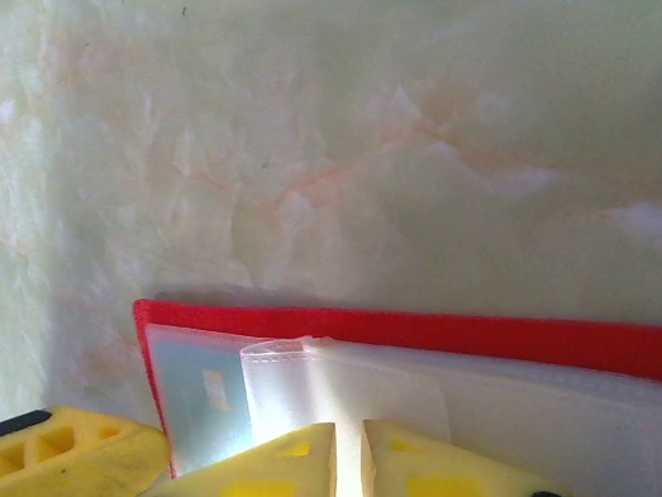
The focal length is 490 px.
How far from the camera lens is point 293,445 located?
0.263 ft

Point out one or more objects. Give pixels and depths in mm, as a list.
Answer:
- holder [465,333]: 84 mm

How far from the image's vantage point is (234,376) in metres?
0.126

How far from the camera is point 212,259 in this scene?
129 mm

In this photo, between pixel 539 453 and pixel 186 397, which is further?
pixel 186 397

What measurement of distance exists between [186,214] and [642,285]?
10.6 centimetres

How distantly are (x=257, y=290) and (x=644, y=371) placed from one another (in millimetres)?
81

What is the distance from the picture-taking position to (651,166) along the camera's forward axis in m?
0.063

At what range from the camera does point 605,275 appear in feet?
0.225

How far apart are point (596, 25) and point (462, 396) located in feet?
0.196

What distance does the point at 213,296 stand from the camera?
131mm

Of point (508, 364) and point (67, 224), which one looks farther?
point (67, 224)

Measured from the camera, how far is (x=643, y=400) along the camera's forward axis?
0.066 metres

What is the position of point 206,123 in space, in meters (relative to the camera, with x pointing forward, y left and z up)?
(0.120, 0.030, 0.030)

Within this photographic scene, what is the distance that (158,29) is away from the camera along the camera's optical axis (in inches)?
4.92

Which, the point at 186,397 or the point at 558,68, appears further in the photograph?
the point at 186,397

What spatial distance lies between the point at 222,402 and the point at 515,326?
85 mm

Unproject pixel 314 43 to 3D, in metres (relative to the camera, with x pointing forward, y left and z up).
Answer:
(0.094, 0.003, 0.039)
